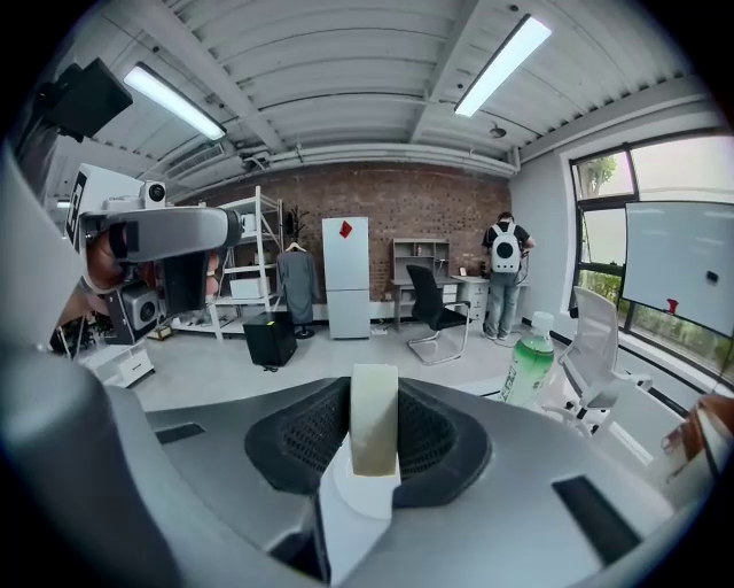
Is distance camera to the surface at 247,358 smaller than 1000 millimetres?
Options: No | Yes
No
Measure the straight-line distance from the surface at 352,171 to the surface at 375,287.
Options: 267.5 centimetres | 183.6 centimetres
183.6 centimetres
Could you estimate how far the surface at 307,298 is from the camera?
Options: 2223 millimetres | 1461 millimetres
2223 millimetres
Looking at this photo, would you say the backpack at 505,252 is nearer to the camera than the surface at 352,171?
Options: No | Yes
Yes
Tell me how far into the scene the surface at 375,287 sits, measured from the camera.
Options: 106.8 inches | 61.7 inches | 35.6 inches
106.8 inches
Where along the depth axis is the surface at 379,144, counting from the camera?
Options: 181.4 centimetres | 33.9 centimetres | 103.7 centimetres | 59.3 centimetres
181.4 centimetres
